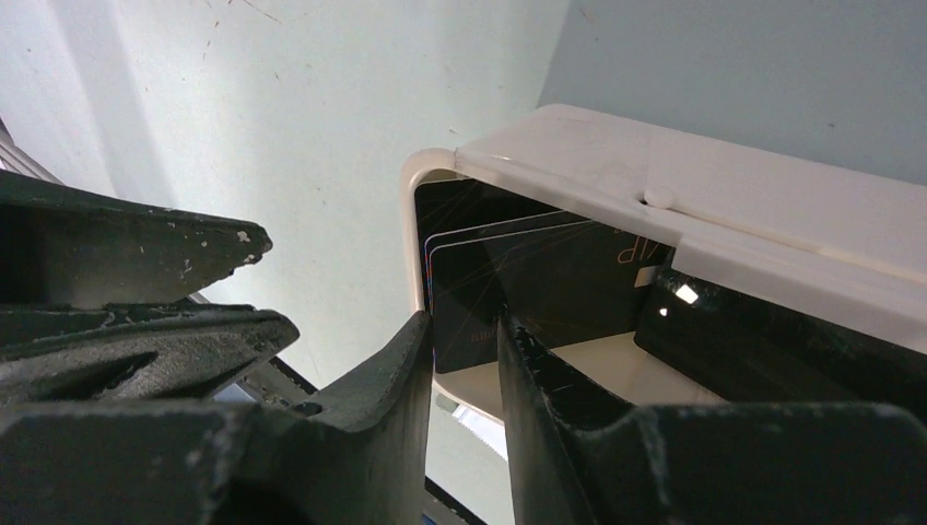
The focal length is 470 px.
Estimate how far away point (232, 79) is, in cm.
23.5
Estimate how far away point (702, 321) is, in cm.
14.9
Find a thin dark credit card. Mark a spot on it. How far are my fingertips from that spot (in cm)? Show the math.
Where the fingertips would meet: pixel (465, 318), depth ≈ 14.9 cm
Thin dark credit card: pixel (567, 272), depth ≈ 14.6 cm
Forward = object depth - fingertip depth = 14.6 - 14.9 = -0.3 cm
Right of the fingertips ≈ 3.2 cm
Down from the fingertips ≈ -1.5 cm
Distance = sqrt(forward^2 + right^2 + down^2) = sqrt((-0.3)^2 + 3.2^2 + (-1.5)^2) = 3.5 cm
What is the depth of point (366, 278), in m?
0.272
